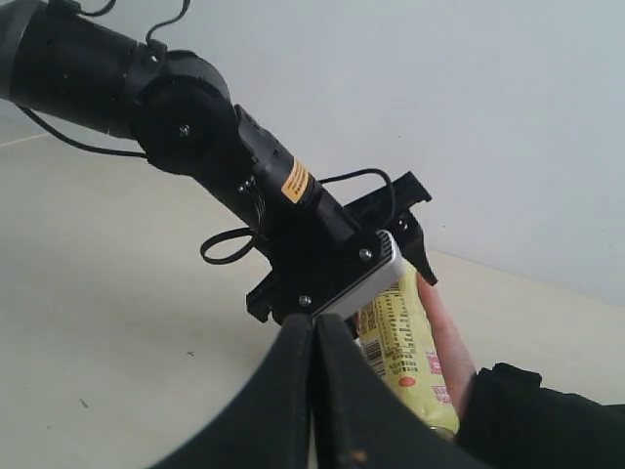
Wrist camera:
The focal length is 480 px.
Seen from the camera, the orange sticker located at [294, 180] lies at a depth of 30.8cm.
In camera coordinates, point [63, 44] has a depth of 25.6cm.
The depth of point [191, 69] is 27.6cm.
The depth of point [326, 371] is 9.0cm.
